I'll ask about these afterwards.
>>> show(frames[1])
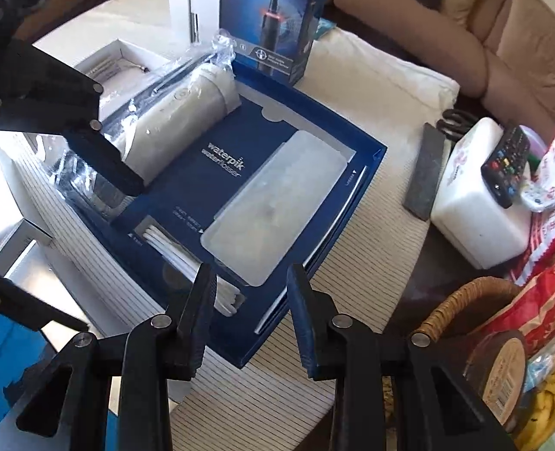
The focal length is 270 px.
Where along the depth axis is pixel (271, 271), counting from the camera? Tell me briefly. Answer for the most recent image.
The distance from the camera to pixel (271, 271) is 0.161 metres.

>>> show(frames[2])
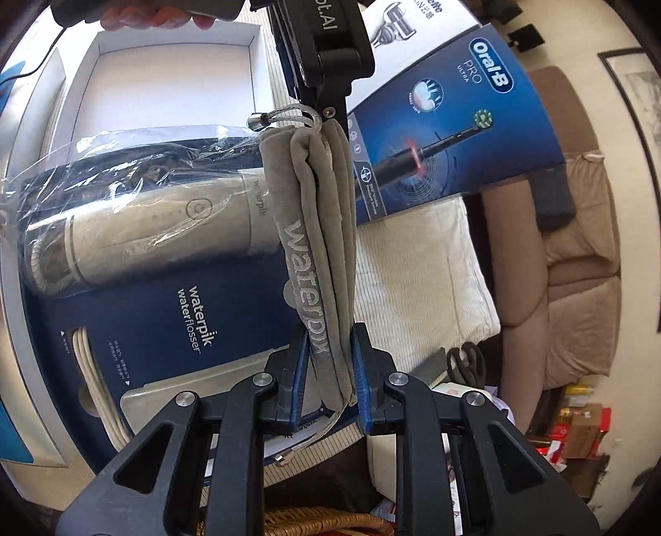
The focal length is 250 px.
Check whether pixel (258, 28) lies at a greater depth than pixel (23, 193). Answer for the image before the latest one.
Yes.

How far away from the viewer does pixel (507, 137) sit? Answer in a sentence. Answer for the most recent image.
From the look of it, pixel (507, 137) is 0.124 metres from the camera.

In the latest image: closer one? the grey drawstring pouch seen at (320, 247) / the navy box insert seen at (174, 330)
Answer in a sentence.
Weighing the grey drawstring pouch seen at (320, 247) against the navy box insert seen at (174, 330) for camera distance, the nearer is the grey drawstring pouch.

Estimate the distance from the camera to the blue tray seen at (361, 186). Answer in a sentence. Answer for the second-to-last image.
Looking through the camera, the blue tray seen at (361, 186) is about 0.185 metres away.

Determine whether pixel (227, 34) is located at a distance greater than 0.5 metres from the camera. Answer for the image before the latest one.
No.

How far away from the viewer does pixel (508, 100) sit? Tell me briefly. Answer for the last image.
In camera coordinates, pixel (508, 100) has a depth of 0.112 metres.

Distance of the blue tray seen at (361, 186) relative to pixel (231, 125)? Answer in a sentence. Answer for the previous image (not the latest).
The straight-line distance between pixel (231, 125) and the blue tray seen at (361, 186) is 0.112 metres.

